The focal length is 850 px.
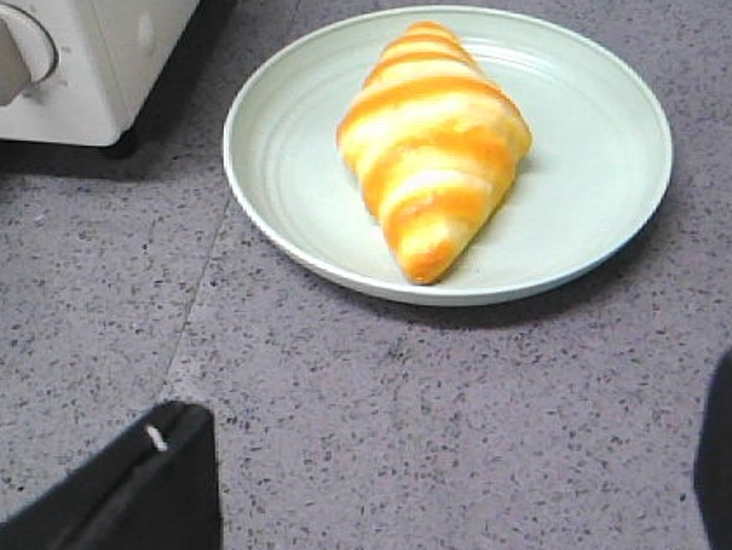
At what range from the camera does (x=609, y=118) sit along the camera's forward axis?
39.7 cm

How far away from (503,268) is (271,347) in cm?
9.8

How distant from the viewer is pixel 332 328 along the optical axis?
1.113 ft

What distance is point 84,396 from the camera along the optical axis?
32.5 cm

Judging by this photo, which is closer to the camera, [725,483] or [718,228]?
[725,483]

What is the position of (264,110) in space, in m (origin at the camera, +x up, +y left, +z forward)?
(0.076, 0.047, 0.396)

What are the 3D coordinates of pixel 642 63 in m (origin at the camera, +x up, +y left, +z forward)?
(0.114, -0.149, 0.446)

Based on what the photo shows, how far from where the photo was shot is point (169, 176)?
402 mm

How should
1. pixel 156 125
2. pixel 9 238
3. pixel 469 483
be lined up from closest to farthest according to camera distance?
pixel 469 483 → pixel 9 238 → pixel 156 125

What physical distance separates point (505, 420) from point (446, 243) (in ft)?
0.23

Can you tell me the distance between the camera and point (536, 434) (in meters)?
0.30

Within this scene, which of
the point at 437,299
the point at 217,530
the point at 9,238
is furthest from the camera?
the point at 9,238

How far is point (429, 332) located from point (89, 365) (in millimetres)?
128

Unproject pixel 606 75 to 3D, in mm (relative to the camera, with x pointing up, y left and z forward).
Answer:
(97, -117, 406)

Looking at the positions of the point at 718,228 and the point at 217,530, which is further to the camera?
the point at 718,228

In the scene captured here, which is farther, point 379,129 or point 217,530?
point 379,129

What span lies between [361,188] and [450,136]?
1.76 inches

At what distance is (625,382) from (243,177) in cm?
17.6

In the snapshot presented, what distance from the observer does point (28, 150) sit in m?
0.42

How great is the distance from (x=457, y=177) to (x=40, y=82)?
16.9cm

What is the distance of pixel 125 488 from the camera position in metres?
0.09

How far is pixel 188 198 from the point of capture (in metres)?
0.39

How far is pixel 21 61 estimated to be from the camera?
1.107 feet
